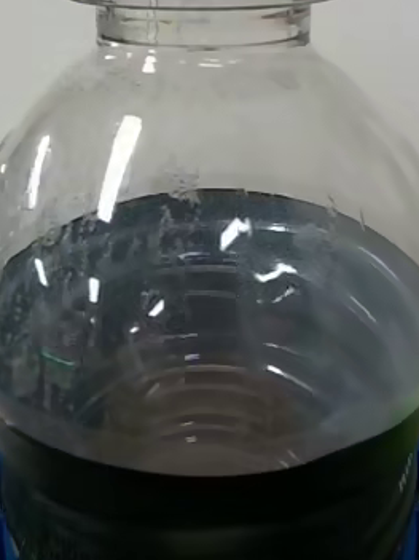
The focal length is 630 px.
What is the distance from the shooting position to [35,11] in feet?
1.337

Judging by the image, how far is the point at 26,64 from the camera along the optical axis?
1.445ft

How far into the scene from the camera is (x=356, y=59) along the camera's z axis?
270 millimetres

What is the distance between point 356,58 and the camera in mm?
270

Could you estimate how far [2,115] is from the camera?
0.492 metres

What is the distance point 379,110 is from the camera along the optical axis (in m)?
0.271
